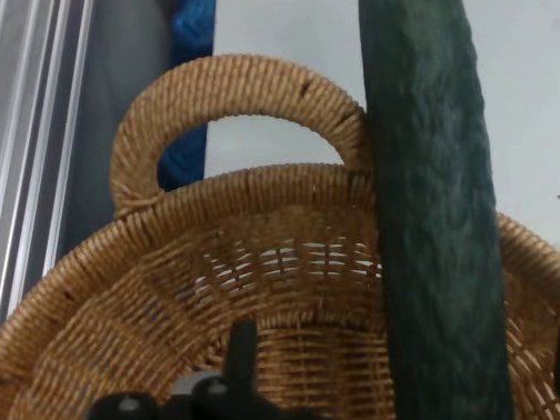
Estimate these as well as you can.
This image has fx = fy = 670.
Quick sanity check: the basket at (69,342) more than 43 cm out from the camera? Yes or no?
No

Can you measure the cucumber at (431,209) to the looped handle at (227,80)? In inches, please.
Approx. 3.3 in

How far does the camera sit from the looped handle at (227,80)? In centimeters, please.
Approx. 23.2 cm

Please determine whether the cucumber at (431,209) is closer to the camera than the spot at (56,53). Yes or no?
Yes

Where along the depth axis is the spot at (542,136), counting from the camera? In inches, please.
Approx. 13.8 in

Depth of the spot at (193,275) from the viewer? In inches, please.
Approx. 11.8 in

